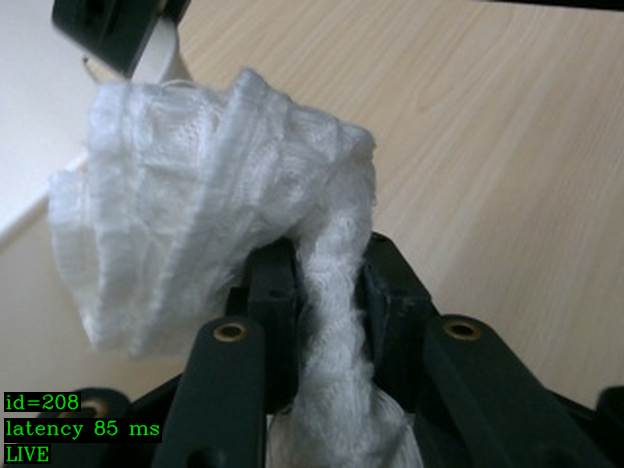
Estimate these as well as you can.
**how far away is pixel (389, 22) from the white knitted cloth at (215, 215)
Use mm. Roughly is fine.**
Approx. 307 mm.

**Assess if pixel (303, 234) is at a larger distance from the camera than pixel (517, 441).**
Yes.

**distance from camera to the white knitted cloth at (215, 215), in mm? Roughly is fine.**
Approx. 81 mm.

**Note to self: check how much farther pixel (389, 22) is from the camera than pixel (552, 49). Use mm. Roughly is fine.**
Approx. 50 mm.

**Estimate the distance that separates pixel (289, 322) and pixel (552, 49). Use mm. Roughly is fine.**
Approx. 291 mm.

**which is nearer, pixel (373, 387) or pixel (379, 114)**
Pixel (373, 387).

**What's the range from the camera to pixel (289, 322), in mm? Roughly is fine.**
Approx. 76 mm.

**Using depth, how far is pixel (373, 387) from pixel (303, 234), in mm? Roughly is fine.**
Approx. 34 mm.

